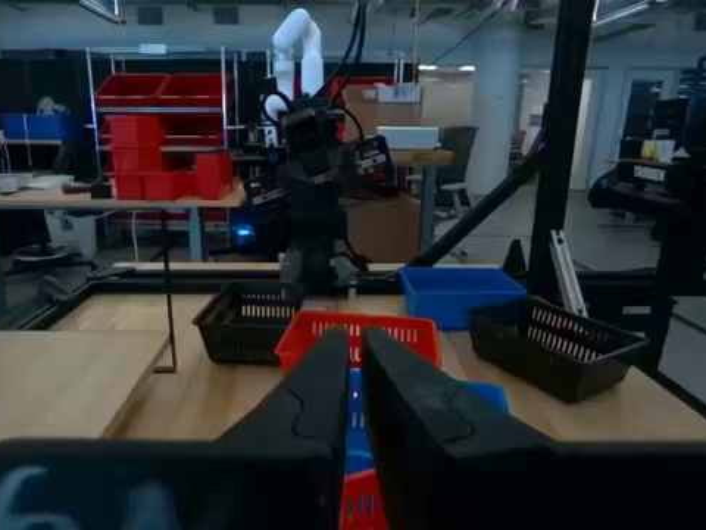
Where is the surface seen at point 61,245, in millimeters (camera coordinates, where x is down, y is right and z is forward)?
(-168, -2466, 3831)

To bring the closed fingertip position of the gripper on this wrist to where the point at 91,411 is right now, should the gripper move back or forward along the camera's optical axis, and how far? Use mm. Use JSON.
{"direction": "forward", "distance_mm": 252}

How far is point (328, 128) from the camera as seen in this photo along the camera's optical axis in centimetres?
62.7

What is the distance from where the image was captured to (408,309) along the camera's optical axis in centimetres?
69.2

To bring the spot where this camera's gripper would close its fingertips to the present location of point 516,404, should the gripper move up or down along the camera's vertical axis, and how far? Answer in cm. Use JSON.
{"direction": "down", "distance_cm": 11.8}

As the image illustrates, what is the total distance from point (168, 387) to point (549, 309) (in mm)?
455

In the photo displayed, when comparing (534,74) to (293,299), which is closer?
(293,299)

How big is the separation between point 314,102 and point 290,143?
0.304 ft

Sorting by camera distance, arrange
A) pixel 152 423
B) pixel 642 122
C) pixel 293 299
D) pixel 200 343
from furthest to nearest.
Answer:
1. pixel 642 122
2. pixel 293 299
3. pixel 200 343
4. pixel 152 423

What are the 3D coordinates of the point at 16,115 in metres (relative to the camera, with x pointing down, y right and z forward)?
(-1.394, -3.133, 4.193)

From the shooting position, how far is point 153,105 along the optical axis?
394.5 centimetres

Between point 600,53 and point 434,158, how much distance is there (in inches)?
129.77

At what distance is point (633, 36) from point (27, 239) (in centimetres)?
565.2

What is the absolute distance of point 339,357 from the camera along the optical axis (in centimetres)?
8.8

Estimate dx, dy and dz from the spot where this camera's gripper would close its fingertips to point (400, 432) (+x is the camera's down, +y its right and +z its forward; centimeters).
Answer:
(0.7, 0.6, -3.2)

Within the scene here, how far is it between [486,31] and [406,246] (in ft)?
9.886

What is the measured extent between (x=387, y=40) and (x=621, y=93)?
7.464 ft

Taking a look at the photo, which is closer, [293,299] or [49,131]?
[293,299]

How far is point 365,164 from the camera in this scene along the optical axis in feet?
1.988

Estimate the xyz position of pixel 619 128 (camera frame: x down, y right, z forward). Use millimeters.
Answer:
(-1302, 2545, 4737)

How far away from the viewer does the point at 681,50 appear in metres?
4.654

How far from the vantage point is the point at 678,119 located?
457.9 centimetres

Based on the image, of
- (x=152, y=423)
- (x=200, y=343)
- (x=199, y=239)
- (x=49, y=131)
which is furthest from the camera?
(x=49, y=131)

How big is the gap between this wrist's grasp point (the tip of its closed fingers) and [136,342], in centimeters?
43.4

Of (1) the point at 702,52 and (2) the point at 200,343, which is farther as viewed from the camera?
(1) the point at 702,52

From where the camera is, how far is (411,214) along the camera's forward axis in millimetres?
2526

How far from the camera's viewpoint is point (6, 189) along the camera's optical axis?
254.5 cm
